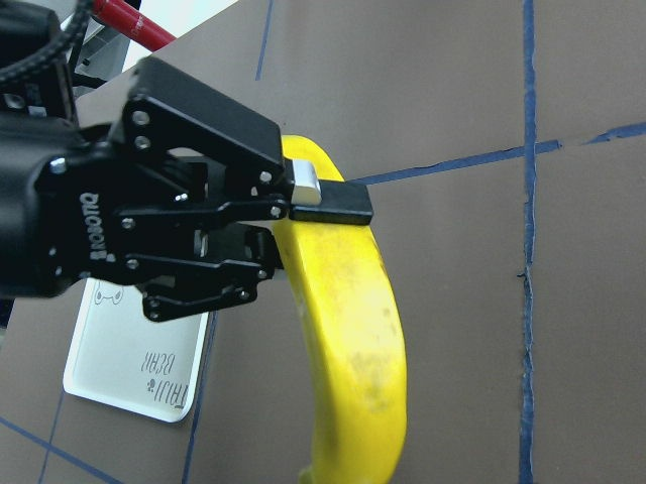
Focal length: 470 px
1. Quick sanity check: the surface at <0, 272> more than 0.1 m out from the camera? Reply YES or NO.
YES.
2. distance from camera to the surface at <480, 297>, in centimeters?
About 39.5 cm.
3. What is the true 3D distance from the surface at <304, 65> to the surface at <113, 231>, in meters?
About 0.530 m.
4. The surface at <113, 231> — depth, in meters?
About 0.177 m.
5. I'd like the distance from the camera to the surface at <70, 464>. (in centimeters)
About 74.4 cm.
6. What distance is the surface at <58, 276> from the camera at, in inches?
About 7.0 in.
